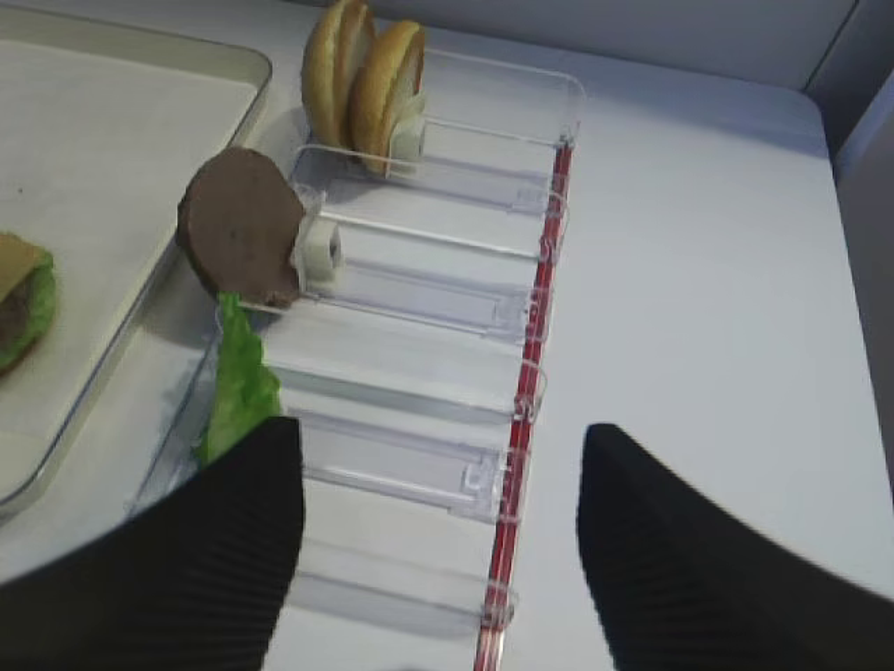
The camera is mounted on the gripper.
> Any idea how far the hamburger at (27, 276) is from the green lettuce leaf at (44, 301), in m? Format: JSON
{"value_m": 0.016}
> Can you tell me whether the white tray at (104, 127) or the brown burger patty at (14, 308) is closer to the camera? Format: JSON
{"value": "brown burger patty"}
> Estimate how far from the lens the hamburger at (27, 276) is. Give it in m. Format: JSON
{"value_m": 0.375}
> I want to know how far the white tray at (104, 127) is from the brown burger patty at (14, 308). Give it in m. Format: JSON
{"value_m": 0.188}
